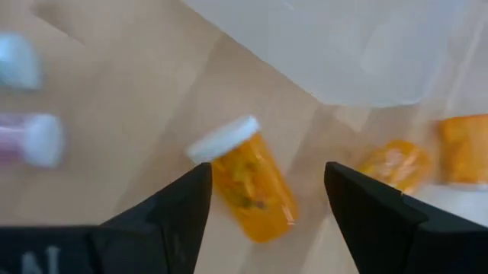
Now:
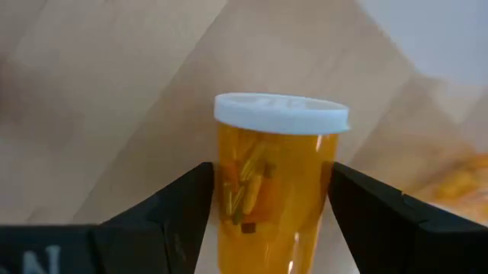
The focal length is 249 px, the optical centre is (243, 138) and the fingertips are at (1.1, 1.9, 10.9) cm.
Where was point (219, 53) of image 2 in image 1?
[194, 107]
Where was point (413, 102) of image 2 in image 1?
[324, 121]
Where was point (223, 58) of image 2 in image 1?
[196, 110]
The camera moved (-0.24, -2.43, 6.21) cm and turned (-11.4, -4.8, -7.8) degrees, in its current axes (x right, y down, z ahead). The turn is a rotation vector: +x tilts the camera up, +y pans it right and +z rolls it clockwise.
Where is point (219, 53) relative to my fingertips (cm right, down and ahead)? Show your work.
In image 1: (194, 107)
Lens distortion: small
Without the rotation = (194, 107) rotated by (11.4, 4.8, 7.8) degrees = (222, 50)
Shift in x = 222 - 219 = 3 px, too small to triangulate
Depth by eye ≈ 9.8 cm
Right of the camera = (x - centre x) * depth / focal length = (219 - 243) * 9.8 / 249 = -0.9 cm
Down from the camera = (y - centre y) * depth / focal length = (53 - 138) * 9.8 / 249 = -3.3 cm
From the fingertips = (right, down, depth) - fingertips = (-0.9, -3.3, 9.8) - (1.1, 1.9, 10.9) = (-2.0, -5.2, -1.1) cm
Between the fingers? no
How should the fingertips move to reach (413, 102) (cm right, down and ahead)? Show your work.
In image 1: (324, 121)
Lens distortion: small
Without the rotation = (324, 121) rotated by (11.4, 4.8, 7.8) degrees = (356, 82)
Shift in x = 356 - 413 = -57 px
Pixels from centre = 356 - 243 = 113 px
Depth = (focal length * move right - pixels from centre * move ahead) / shift = (249 * (-0.24) - 113 * 6.21) / (-57) = (-59.76 - 701.73) / (-57) = -761.49 / (-57) = 13.4 cm
Right of the camera ≈ 9.3 cm
Down from the camera ≈ -1.9 cm
From the fingertips = (right, down, depth) - fingertips = (9.3, -1.9, 13.4) - (1.1, 1.9, 10.9) = (8.2, -3.8, 2.5) cm
Between the fingers? no
